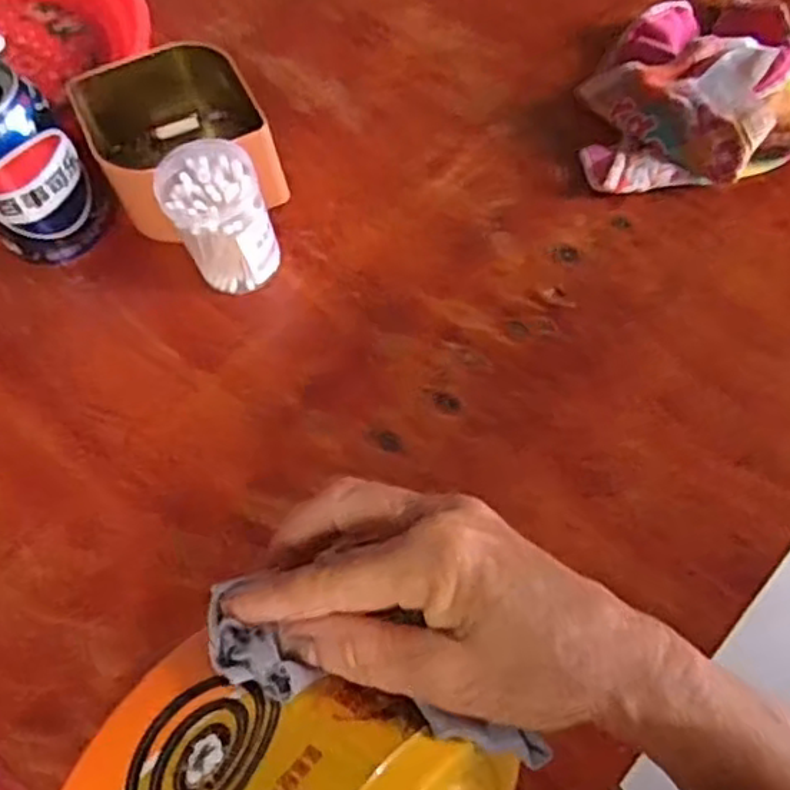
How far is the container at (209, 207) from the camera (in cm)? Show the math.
Opposite edges: (189, 142), (246, 293)
True size ~ 9.1 cm
Apparent size = sqrt((246 - 189)**2 + (293 - 142)**2) = 161 px
Focal length ~ 860 px
Depth = focal length * true size / apparent size = 860 * 9.1 / 161 = 48.6 cm
